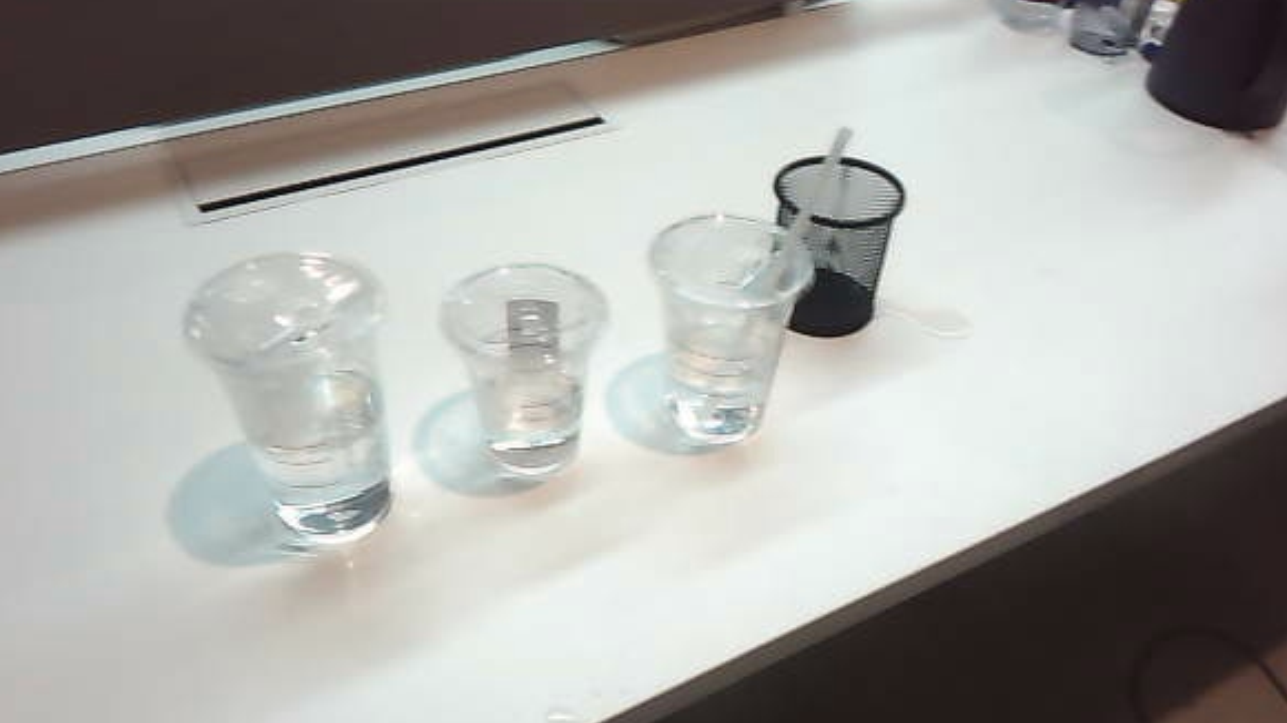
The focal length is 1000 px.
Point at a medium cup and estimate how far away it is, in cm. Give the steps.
Pixel: (522, 322)
Edge pixels: (491, 456), (535, 264)
Size in the image = sqrt((535 - 491)^2 + (456 - 264)^2) = 197 px
Physical size: about 12.1 cm
Depth = focal length * physical size / size in the image = 1000 * 12.1 / 197 = 61.4 cm
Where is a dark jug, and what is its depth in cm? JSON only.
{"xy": [1228, 65], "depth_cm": 96.8}
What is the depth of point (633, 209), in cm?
86.1
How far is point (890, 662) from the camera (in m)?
1.310
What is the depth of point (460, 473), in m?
0.628
